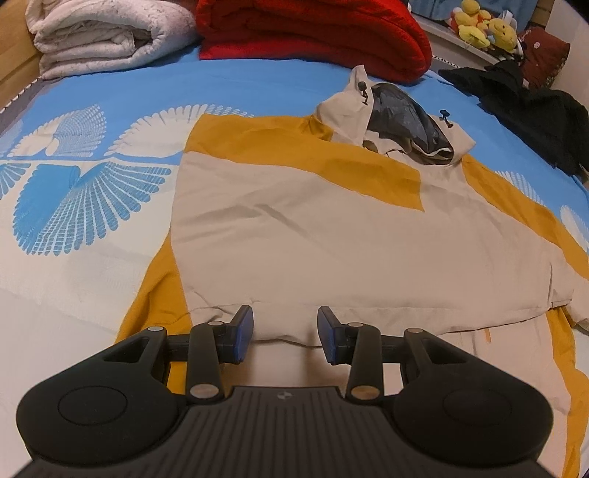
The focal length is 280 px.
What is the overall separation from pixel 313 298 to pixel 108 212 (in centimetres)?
25.2

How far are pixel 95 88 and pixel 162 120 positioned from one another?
311mm

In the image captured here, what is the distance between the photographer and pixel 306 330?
0.215 m

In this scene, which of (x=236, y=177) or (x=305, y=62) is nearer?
(x=236, y=177)

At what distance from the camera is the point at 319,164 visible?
0.295 metres

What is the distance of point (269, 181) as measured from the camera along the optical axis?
0.273 metres

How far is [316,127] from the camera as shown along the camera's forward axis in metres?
0.337

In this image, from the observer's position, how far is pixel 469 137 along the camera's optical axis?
334 millimetres

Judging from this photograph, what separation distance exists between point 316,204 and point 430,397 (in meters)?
0.239

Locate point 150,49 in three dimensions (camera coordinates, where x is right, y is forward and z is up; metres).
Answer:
(-0.319, 0.449, 0.453)

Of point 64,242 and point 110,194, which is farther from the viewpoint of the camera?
point 110,194

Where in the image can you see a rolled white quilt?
(107, 33)

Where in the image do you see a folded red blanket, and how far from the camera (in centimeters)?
[313,33], 48.0 centimeters

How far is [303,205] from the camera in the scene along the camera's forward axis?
27.4 cm

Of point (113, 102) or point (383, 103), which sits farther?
point (113, 102)

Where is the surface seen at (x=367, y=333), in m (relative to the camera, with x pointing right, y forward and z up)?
(0.029, 0.094, -0.033)

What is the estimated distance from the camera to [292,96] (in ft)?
1.455

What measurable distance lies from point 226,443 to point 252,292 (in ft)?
0.588

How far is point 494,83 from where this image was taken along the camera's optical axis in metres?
0.625
